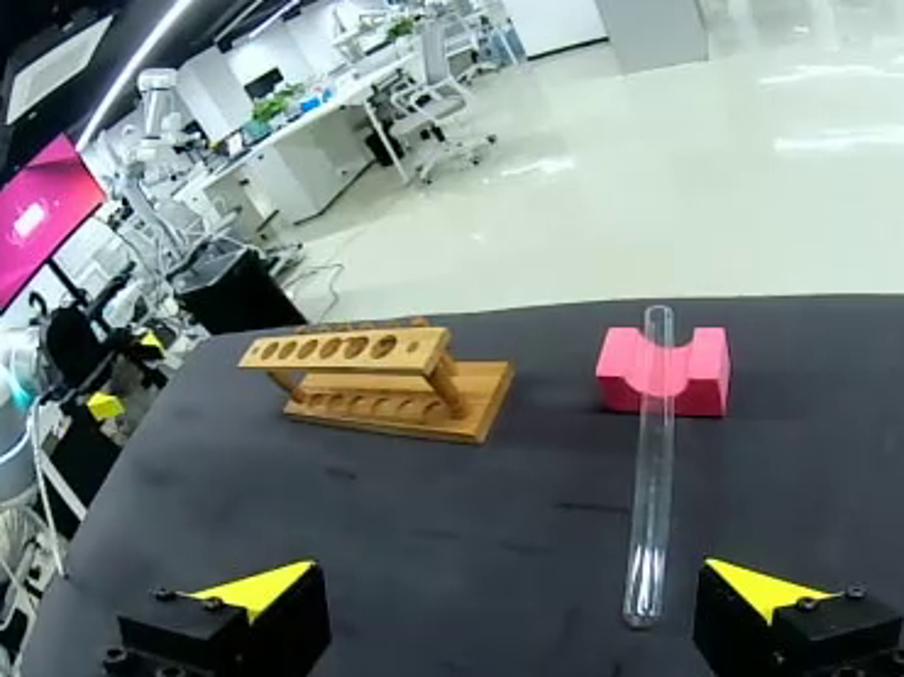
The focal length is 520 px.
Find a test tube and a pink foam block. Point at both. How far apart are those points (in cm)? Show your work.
Test tube: at (658, 416), depth ≈ 31.3 cm
Pink foam block: at (695, 382), depth ≈ 29.5 cm
Difference in the image plane ≈ 2.8 cm
Depth difference = 31.3 − 29.5 = 1.8 cm
Distance = √(difference in the image plane² + depth difference²) = √(2.8² + 1.8²) = 3.3 cm
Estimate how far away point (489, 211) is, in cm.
243.6
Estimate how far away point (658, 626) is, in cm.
24.1
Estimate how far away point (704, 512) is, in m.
0.274
